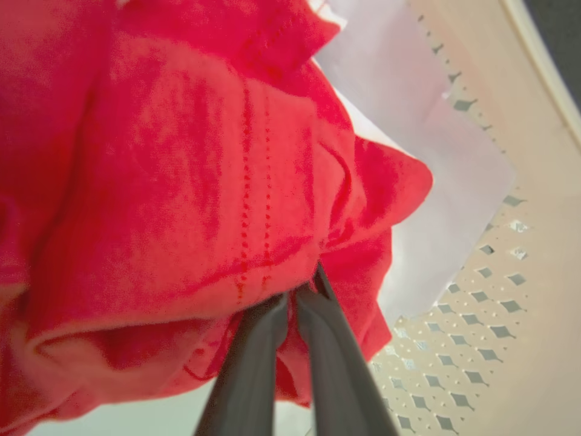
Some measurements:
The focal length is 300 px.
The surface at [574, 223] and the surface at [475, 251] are 4.5 centimetres apart.
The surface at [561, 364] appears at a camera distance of 10.9 centimetres.
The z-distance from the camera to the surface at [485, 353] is 13.0 centimetres.
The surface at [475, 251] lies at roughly 15.2 centimetres from the camera.
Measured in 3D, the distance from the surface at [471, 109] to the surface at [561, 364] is 10.6 centimetres.
